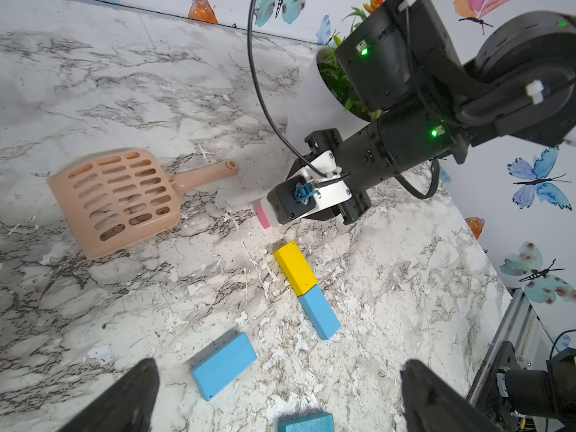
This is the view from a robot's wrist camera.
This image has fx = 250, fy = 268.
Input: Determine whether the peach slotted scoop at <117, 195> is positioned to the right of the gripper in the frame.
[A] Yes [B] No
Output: B
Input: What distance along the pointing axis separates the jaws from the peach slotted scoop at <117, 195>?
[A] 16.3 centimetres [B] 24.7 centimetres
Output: A
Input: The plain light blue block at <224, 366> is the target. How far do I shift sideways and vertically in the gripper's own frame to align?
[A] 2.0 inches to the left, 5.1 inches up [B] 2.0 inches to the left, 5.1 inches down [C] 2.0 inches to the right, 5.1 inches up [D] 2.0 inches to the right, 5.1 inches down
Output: B
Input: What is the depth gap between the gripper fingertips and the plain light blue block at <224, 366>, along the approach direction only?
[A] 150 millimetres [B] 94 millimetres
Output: B
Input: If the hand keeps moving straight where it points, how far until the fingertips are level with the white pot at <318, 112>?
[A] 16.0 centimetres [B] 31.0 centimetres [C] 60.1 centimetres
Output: B
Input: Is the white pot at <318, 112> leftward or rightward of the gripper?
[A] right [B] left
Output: A
